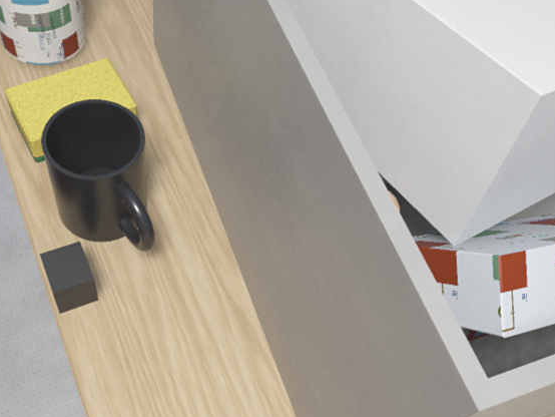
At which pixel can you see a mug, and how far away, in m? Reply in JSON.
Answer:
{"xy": [99, 151], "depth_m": 0.477}

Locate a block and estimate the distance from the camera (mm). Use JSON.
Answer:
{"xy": [69, 277], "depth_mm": 412}

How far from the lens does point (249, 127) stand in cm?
37.1

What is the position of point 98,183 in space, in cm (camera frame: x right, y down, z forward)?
(-11.2, -1.5, 40.4)

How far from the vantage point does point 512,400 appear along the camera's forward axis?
8.77 inches

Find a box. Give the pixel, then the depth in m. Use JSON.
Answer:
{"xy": [545, 269], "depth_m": 0.314}

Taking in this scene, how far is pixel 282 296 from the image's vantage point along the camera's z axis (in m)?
0.388

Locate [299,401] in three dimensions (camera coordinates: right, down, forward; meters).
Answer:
(0.013, 0.121, 0.407)

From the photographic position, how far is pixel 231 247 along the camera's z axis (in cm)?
47.8

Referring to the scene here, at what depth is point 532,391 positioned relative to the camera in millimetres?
220

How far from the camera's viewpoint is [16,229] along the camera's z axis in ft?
3.890

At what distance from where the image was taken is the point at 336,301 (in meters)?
0.308

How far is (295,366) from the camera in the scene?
0.397 meters
